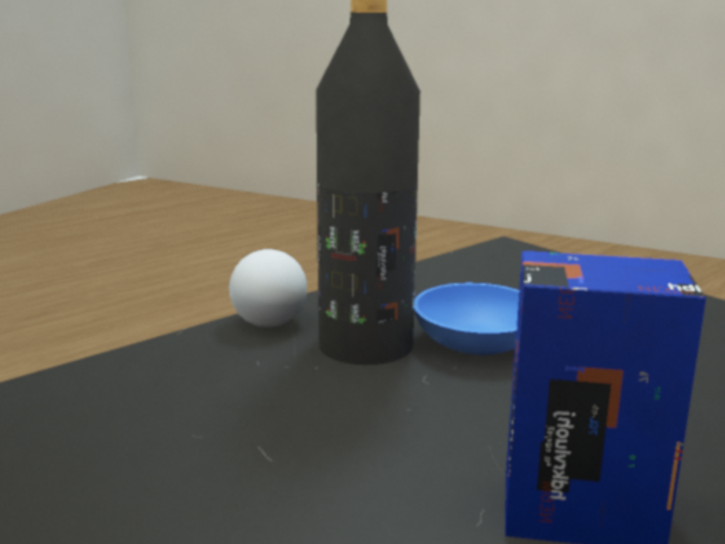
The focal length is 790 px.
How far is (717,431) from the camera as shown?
59.5 centimetres

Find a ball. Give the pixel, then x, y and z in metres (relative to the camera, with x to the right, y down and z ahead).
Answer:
[267,288], at (-0.087, 0.015, 0.732)

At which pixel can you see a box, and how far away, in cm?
(600, 398), 44.0 cm

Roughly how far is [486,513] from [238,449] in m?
0.18

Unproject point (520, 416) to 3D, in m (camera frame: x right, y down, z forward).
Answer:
(0.090, 0.082, 0.452)

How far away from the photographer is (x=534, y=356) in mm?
439

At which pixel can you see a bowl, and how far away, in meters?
[471, 316], 0.780 meters

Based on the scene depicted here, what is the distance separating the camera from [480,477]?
21.23 inches

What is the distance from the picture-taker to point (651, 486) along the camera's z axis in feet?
1.49

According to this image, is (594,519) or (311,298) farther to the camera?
(311,298)

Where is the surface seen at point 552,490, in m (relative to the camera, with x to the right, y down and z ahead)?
(0.111, 0.128, 0.465)

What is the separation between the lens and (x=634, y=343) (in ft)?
1.40

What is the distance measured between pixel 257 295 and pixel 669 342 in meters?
0.41

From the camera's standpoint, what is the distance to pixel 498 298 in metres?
0.78

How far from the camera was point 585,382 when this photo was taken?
0.44 meters

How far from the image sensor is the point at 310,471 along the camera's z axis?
0.55 m

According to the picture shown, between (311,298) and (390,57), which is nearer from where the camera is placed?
(390,57)

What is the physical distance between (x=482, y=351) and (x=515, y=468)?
23.6cm

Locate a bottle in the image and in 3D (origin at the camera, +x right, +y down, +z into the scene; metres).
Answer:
(366, 192), at (0.003, -0.065, 0.646)

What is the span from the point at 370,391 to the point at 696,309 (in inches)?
11.90

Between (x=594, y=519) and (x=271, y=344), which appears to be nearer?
(x=594, y=519)
